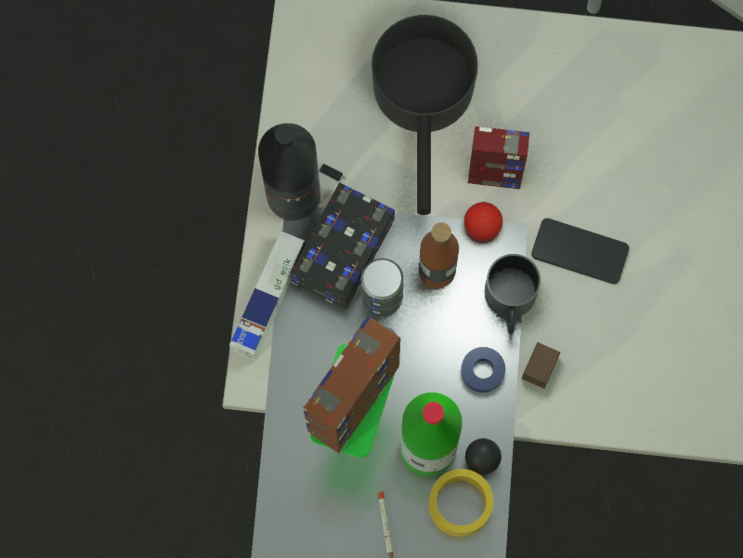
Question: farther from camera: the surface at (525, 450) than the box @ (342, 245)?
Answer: yes

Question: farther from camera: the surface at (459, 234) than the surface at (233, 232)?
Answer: no

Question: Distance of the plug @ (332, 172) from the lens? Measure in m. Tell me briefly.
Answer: Looks like 3.34 meters.

